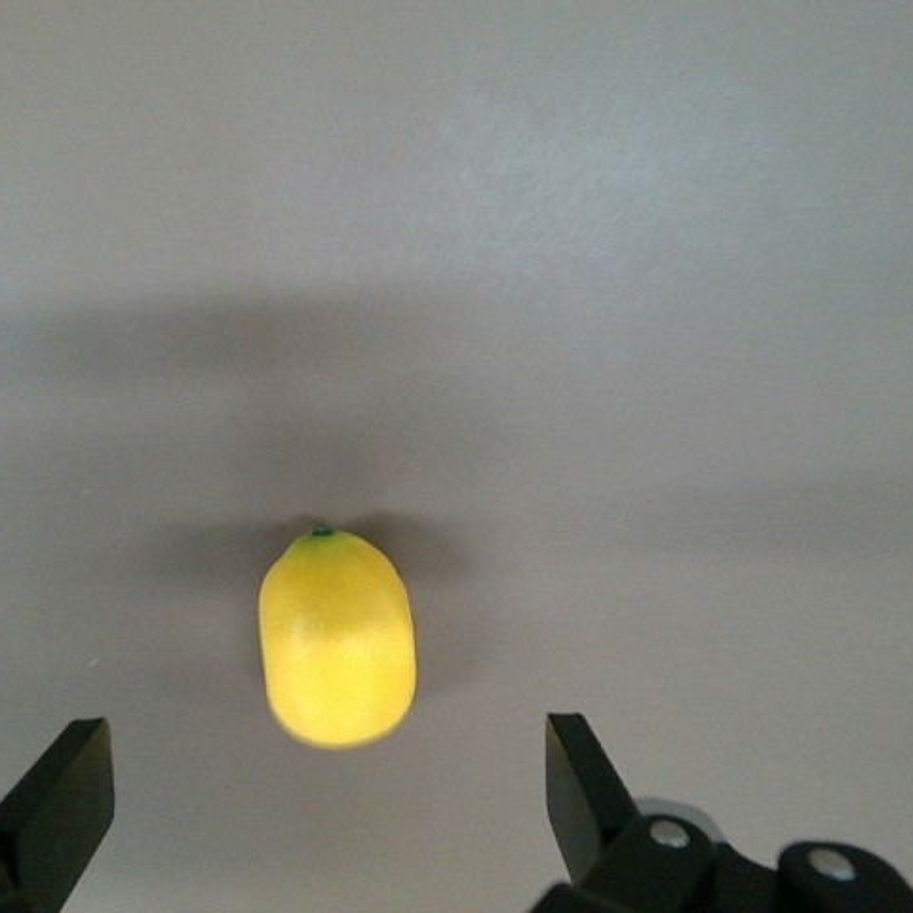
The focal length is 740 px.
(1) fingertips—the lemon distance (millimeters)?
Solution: 93 millimeters
